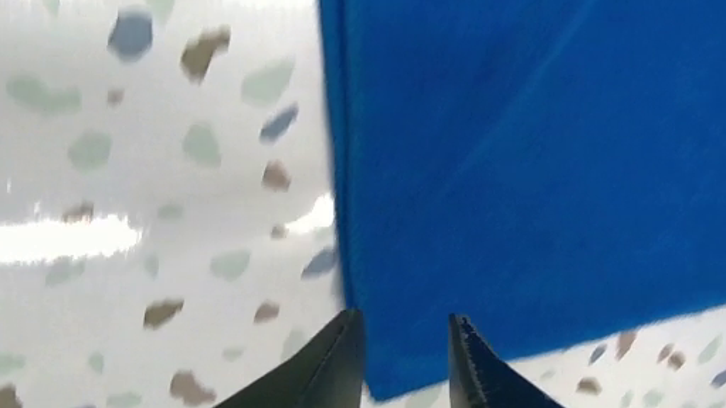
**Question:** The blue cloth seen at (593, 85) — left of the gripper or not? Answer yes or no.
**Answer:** no

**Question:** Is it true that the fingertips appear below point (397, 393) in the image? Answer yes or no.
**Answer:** no

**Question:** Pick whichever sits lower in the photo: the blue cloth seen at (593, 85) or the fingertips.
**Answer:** the fingertips

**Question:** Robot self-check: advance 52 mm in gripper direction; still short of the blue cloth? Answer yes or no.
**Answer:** yes

